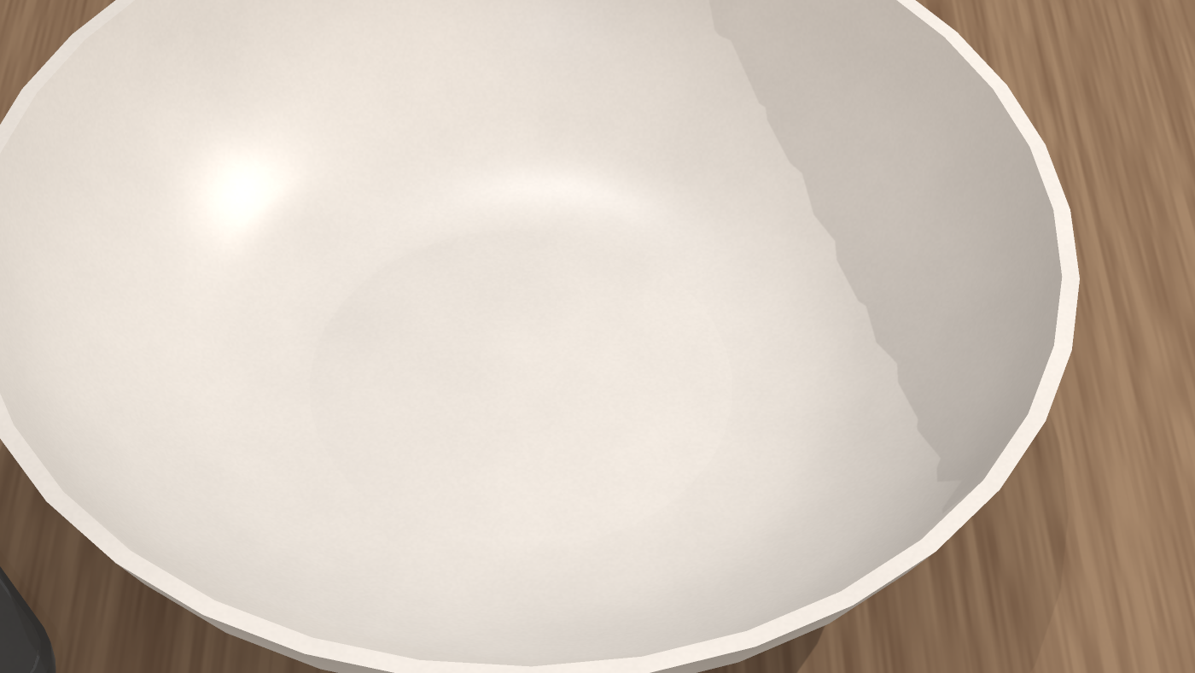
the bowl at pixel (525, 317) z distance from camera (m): 0.42
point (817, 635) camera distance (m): 0.38
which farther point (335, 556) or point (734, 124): point (734, 124)
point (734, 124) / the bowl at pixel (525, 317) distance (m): 0.06
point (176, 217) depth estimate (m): 0.42
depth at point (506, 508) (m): 0.39
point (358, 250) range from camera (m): 0.43
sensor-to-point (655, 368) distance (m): 0.42
